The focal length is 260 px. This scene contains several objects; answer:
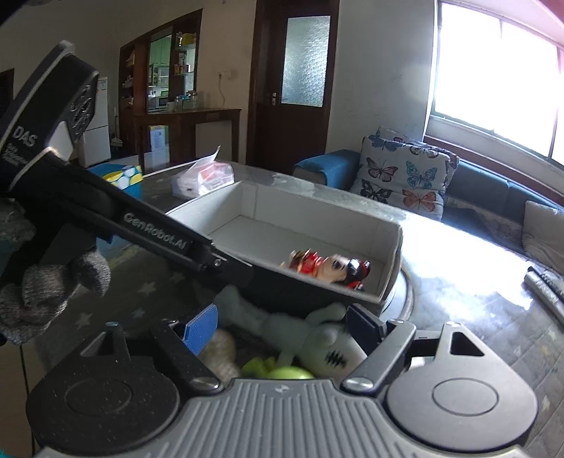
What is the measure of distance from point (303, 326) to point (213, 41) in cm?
309.2

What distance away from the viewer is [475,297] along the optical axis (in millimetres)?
320

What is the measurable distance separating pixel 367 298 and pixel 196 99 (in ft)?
9.37

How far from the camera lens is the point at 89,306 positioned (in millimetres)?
256

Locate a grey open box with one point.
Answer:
[391, 247]

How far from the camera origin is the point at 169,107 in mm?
2153

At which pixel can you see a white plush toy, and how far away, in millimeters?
[317, 338], 207 millimeters

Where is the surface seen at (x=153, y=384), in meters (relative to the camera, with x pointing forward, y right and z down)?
(0.052, -0.032, 0.035)

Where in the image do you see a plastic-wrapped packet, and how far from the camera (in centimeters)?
[204, 176], 53.0 centimeters

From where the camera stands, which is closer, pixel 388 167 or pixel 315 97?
pixel 388 167

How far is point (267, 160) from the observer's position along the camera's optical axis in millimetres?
2598

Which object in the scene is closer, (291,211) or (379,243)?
(379,243)

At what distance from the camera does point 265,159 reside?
8.567 feet

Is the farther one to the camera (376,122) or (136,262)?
(376,122)

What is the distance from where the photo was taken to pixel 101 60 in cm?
276.3

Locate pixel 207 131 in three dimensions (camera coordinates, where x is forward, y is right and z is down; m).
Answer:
(2.621, -0.825, -1.237)

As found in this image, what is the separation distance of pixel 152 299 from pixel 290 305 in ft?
0.56

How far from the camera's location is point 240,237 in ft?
1.37

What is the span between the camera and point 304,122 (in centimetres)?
224.4

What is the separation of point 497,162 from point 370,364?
2.40m
